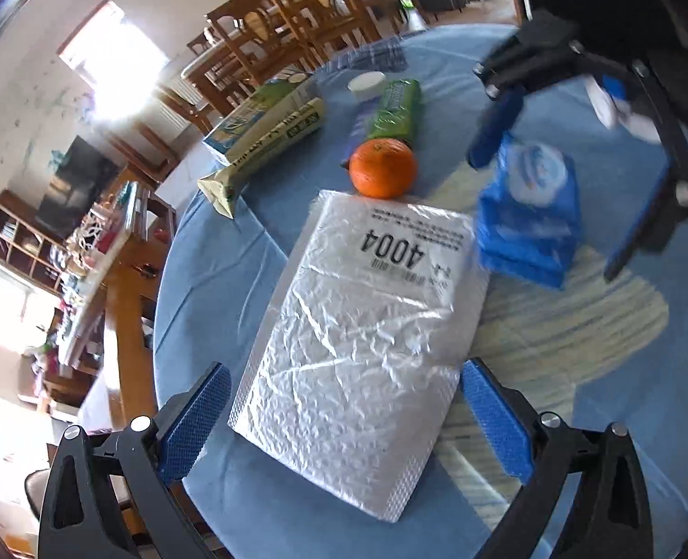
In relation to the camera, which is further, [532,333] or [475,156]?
[475,156]

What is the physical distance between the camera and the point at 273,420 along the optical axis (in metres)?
0.143

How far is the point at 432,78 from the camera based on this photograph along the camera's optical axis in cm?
21.4

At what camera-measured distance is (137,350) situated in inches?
25.14

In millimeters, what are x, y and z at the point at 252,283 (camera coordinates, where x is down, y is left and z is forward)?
(3, 64, 192)

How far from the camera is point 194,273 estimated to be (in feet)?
0.749

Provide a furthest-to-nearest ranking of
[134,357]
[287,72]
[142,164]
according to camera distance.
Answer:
[142,164] → [134,357] → [287,72]

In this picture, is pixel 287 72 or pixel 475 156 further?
pixel 287 72

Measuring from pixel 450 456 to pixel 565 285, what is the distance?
9.9 cm

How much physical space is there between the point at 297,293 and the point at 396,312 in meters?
0.060

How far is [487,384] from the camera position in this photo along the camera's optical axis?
0.083m

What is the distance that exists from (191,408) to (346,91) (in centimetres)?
30.6

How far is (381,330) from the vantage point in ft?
0.472

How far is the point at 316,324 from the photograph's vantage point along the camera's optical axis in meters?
0.159

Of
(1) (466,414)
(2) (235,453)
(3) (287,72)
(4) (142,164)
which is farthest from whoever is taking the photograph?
(4) (142,164)

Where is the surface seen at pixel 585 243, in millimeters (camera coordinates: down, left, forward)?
(-20, -129, 111)

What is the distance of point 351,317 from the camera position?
0.153m

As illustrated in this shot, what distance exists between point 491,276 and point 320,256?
100 millimetres

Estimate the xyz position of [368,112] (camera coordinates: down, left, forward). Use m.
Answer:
(-0.148, -0.022, 0.221)

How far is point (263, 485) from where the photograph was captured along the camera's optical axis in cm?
12.7

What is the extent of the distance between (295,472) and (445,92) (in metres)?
0.299

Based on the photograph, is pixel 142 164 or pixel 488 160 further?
pixel 142 164

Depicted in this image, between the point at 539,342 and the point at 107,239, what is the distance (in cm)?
199.3
